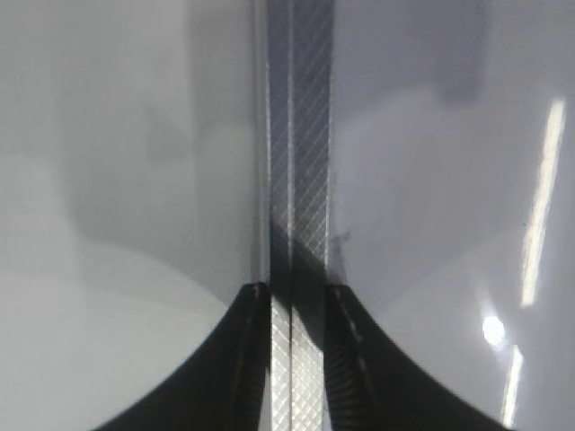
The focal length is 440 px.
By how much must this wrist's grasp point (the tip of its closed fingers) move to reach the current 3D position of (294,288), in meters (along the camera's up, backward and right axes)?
(0.007, -0.004, 0.000)

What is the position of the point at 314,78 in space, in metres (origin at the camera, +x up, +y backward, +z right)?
(0.031, -0.110, 0.007)

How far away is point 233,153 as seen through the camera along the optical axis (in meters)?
0.118

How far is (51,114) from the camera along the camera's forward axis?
10.6 centimetres

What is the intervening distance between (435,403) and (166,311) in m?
0.084

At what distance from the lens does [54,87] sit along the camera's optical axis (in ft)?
0.343

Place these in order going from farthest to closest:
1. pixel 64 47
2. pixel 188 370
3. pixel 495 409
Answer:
pixel 495 409 → pixel 64 47 → pixel 188 370

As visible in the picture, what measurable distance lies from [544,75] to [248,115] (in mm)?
82

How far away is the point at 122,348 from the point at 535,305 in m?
0.131

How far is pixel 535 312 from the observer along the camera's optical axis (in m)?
0.149

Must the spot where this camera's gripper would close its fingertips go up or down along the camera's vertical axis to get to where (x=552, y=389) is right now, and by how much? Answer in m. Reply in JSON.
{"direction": "down", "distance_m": 0.036}

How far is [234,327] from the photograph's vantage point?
0.093m

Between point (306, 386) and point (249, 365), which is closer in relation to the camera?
point (249, 365)

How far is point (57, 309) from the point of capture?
0.400 feet

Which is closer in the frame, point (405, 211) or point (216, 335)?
point (216, 335)

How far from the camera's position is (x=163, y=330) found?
0.130 metres

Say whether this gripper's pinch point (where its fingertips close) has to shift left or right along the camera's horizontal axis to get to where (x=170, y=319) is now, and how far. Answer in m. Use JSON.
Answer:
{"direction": "left", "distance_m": 0.037}

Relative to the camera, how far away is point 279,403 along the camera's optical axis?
136 millimetres

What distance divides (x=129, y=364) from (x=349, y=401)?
0.077 m

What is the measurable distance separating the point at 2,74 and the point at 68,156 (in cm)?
2.3

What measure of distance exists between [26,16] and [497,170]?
0.417 feet

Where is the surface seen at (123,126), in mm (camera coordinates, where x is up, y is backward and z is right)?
(19, -110, -41)

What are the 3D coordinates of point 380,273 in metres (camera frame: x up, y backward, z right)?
(-0.022, -0.134, 0.028)

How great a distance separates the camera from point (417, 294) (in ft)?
0.454

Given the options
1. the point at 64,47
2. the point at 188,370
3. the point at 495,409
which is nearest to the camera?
the point at 188,370

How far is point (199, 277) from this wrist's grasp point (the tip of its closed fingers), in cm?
3.0

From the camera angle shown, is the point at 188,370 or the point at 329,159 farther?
the point at 329,159
